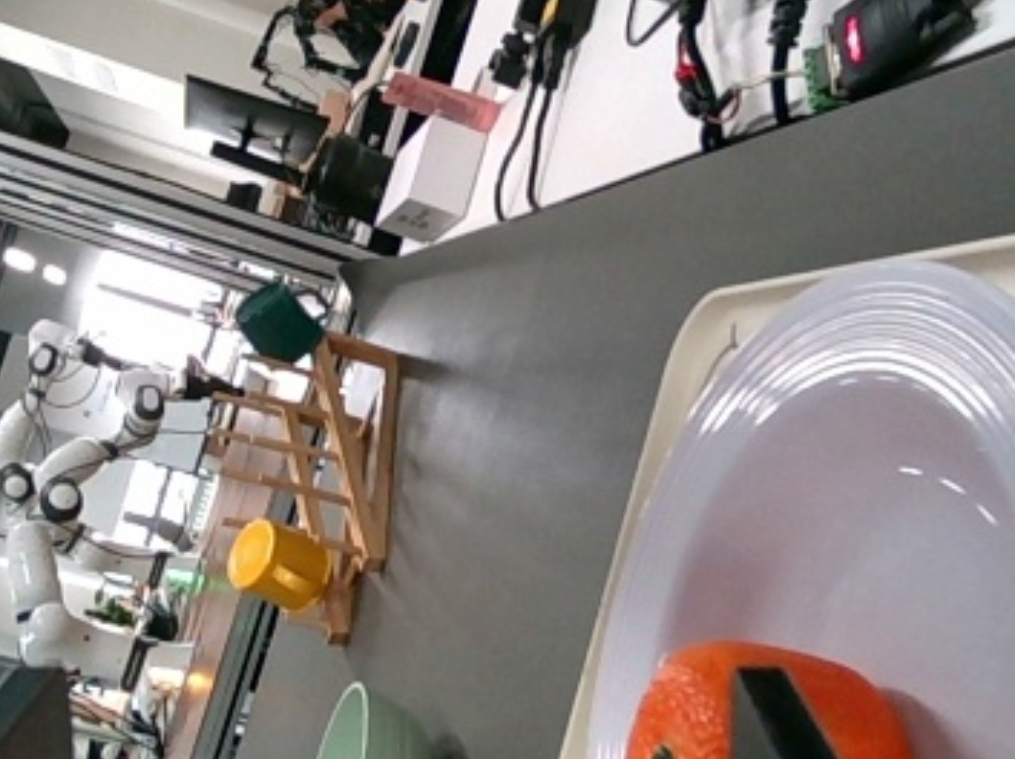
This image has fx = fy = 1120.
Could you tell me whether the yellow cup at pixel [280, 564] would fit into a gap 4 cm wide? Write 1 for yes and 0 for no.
0

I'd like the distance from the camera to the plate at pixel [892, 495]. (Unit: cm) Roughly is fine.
About 32 cm.

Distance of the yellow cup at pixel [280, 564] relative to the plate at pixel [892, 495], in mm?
roughly 761 mm

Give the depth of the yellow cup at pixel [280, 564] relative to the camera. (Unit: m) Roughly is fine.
Roughly 1.00 m.

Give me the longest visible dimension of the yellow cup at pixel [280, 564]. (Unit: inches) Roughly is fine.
Roughly 4 in.

